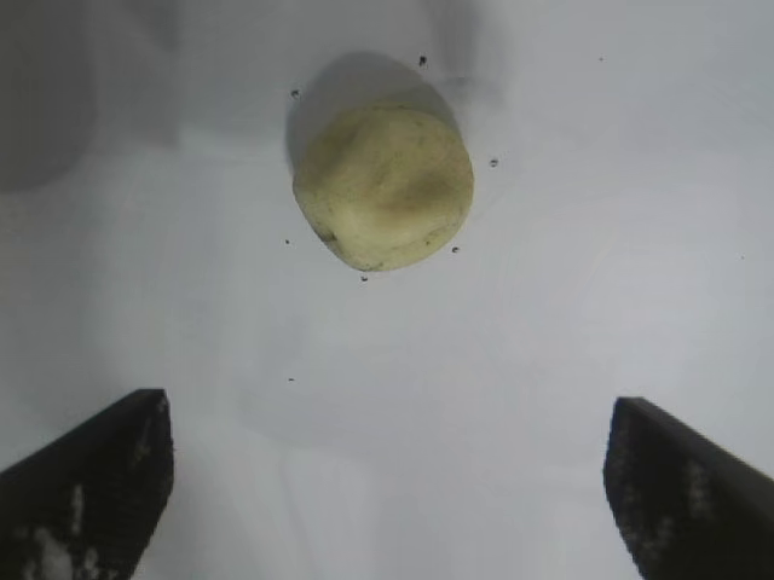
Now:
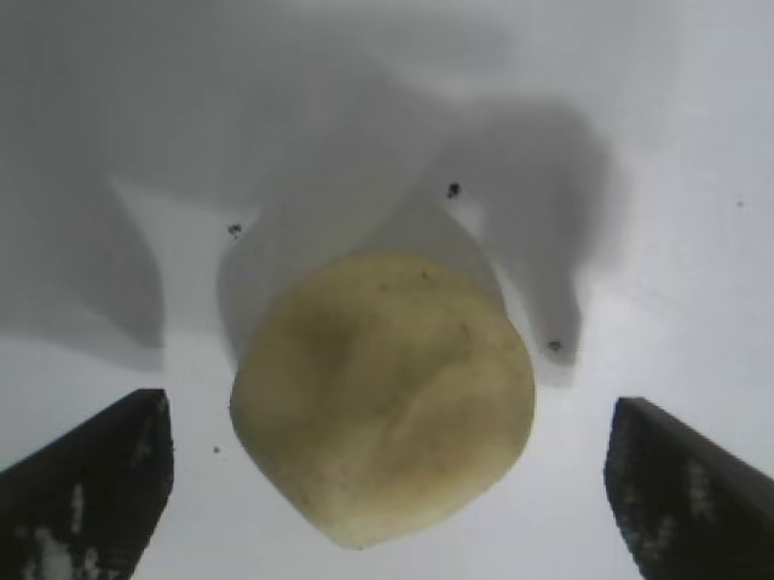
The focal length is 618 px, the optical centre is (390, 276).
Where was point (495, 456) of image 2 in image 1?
[443, 205]
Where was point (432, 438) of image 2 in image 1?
[401, 184]
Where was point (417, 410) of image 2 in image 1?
[391, 165]
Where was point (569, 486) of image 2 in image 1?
[513, 264]
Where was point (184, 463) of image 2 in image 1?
[269, 253]
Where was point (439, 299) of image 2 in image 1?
[406, 111]
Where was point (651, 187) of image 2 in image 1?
[543, 51]
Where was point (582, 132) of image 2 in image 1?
[497, 18]
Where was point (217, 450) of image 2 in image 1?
[288, 242]
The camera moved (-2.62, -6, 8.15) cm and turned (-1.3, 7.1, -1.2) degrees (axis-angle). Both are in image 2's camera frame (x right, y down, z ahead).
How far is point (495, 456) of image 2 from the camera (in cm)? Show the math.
Same point in image 1: (443, 205)
Lens distortion: small
Without the rotation = (443, 205) rotated by (1.3, -7.1, 1.2) degrees = (368, 191)
Shift in y = 191 - 456 = -265 px
Pixels from centre = 191 - 276 = -85 px
Depth = (focal length * move down - pixels from centre * move ahead) / shift = (618 * (-6) - (-85) * 8.15) / (-265) = (-3708 - (-692.75)) / (-265) = -3015.25 / (-265) = 11.4 cm
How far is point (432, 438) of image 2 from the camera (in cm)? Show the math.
Same point in image 1: (401, 184)
Lens distortion: small
Without the rotation = (401, 184) rotated by (1.3, -7.1, 1.2) degrees = (326, 169)
Shift in y = 169 - 438 = -269 px
Pixels from centre = 169 - 276 = -107 px
Depth = (focal length * move down - pixels from centre * move ahead) / shift = (618 * (-6) - (-107) * 8.15) / (-269) = (-3708 - (-872.05)) / (-269) = -2835.95 / (-269) = 10.5 cm
